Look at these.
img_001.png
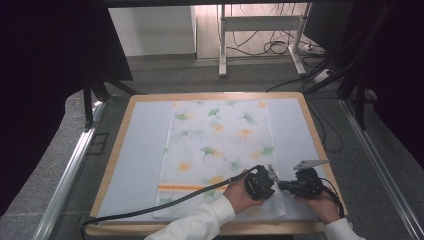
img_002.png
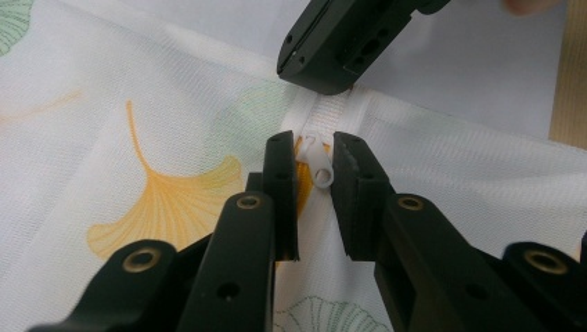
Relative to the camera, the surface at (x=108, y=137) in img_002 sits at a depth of 0.113 meters.
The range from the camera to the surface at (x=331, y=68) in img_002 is 0.094 meters.
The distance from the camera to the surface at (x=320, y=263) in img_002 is 0.099 meters.
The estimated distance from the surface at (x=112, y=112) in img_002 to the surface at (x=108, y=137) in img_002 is 0.011 meters.
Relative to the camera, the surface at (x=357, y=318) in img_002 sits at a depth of 0.094 meters.
